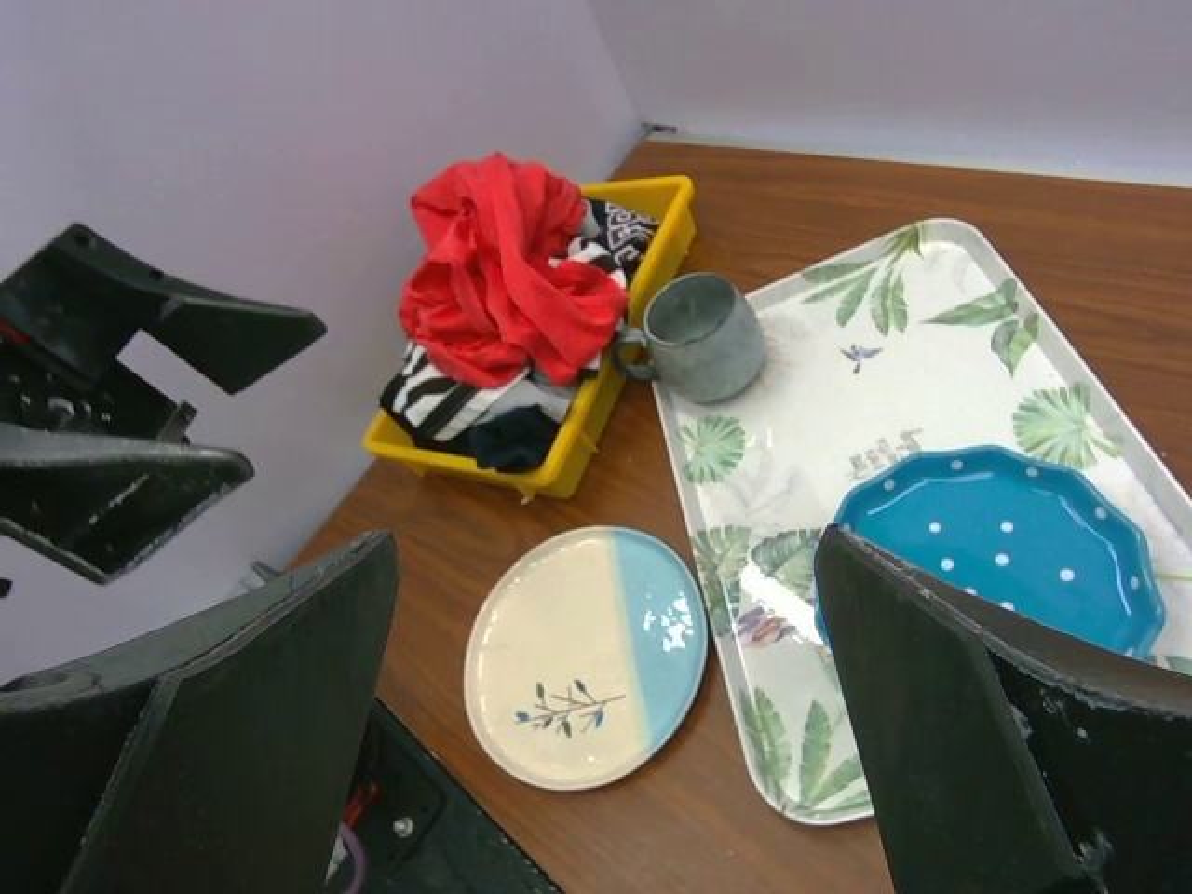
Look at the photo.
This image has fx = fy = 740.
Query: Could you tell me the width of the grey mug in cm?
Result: 10.8
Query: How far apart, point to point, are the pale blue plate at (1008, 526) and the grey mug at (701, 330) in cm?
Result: 29.1
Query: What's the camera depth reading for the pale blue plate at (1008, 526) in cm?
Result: 47.8
